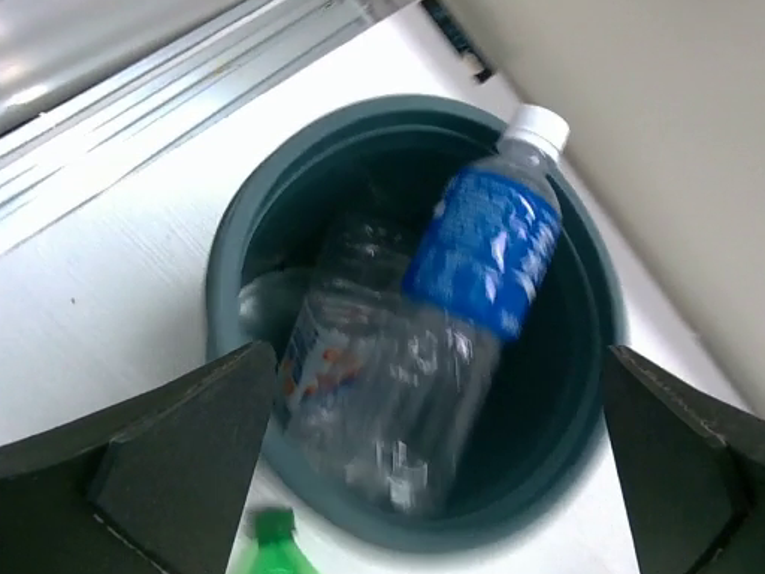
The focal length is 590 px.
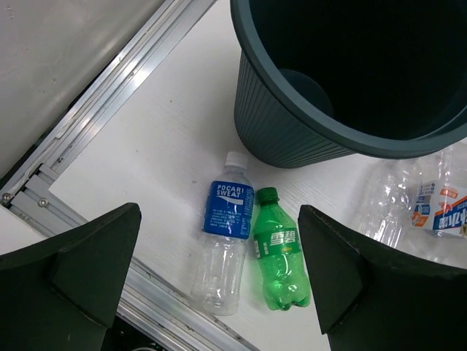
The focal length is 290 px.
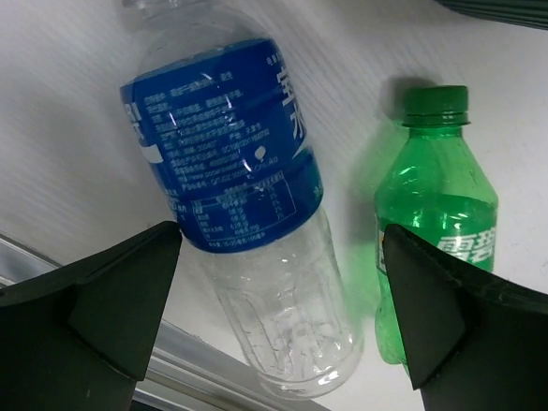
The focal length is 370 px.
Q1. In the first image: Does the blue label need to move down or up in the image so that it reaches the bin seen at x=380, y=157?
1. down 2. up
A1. 2

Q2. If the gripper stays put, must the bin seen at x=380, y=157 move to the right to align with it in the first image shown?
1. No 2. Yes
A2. 2

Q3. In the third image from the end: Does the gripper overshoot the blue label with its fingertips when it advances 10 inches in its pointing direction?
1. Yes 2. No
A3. 1

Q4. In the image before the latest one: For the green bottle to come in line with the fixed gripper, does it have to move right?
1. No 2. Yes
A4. 1

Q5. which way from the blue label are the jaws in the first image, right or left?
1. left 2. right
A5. 1

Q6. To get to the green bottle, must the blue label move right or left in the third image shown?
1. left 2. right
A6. 2

